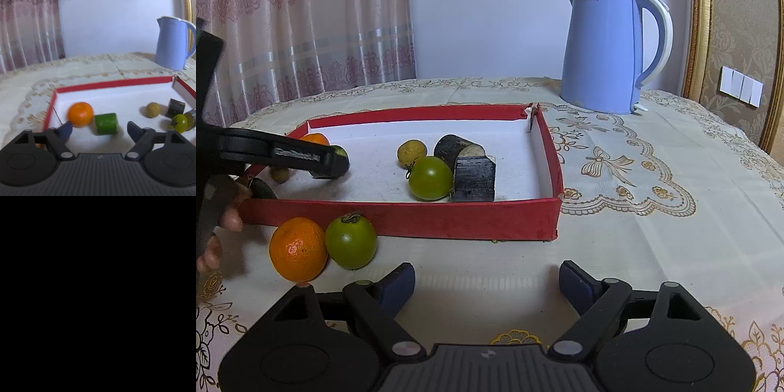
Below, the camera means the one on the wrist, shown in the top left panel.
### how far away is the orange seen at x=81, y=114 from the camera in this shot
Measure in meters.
0.170

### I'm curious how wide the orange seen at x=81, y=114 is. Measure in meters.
0.045

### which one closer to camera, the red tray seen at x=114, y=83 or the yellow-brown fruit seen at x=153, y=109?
yellow-brown fruit

